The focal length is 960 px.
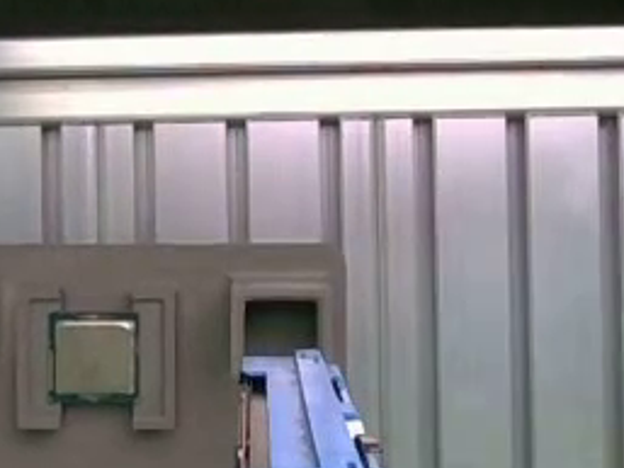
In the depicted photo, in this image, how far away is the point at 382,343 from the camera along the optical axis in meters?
0.416

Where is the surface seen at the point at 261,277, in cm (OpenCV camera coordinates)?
(-2.1, 1.7, 39.2)

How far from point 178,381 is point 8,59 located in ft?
0.506

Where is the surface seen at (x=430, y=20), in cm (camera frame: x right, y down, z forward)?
(15.1, -27.4, 122.4)

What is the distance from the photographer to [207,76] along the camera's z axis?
40.5 centimetres

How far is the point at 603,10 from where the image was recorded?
4.053ft

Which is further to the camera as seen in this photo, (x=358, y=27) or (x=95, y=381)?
(x=358, y=27)

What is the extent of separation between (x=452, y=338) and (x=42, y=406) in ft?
0.570

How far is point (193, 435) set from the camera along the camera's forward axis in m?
0.404

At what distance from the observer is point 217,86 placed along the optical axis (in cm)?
40.6

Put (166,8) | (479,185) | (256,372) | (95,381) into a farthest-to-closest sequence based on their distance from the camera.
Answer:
(166,8)
(479,185)
(95,381)
(256,372)

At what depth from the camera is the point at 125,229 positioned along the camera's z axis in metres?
0.405

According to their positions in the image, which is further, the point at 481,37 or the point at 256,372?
the point at 481,37

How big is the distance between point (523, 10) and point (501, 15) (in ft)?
0.093

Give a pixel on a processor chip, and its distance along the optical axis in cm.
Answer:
(93, 357), 38.9 cm

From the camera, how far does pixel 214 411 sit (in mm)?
404

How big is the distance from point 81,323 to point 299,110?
127mm

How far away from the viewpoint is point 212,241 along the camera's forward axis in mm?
408
